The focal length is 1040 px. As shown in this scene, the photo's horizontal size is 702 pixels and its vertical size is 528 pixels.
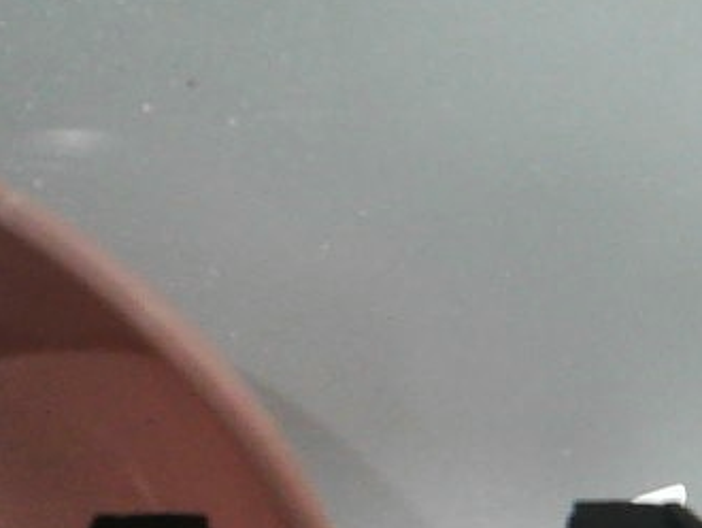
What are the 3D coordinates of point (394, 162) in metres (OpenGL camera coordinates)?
(0.006, 0.014, -0.151)

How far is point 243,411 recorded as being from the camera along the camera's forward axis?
6.01 inches

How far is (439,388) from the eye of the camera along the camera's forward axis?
0.506ft

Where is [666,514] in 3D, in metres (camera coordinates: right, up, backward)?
(0.032, -0.026, -0.106)

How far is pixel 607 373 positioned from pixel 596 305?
10mm

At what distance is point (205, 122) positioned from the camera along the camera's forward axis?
0.15 meters

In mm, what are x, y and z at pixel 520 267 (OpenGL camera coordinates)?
(25, 0, -153)

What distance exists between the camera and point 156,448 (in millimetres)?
148

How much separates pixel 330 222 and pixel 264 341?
0.065 feet

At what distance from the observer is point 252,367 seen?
0.15m

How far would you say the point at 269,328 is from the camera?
0.15 m

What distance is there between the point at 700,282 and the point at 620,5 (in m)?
0.04

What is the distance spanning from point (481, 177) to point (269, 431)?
0.05m

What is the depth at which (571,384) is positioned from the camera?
154mm

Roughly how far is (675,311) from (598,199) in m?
0.02

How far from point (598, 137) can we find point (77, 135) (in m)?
0.07

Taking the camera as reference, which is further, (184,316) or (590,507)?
(184,316)

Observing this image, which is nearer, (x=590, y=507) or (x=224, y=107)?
(x=590, y=507)

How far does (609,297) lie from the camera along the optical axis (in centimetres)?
15.3

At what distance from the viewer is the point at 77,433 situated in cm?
14.7
